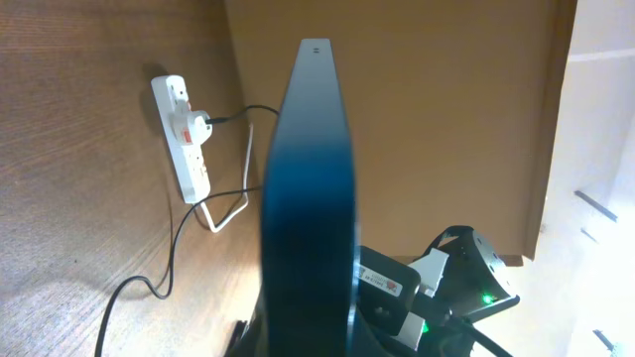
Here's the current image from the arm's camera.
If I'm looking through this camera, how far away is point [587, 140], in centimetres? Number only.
235.8
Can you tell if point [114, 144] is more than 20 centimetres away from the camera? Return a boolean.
True
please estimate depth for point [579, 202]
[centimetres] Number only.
254.8
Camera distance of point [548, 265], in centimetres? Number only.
278.7
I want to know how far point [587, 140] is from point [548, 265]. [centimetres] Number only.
112.6
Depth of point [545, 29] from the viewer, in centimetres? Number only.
73.0
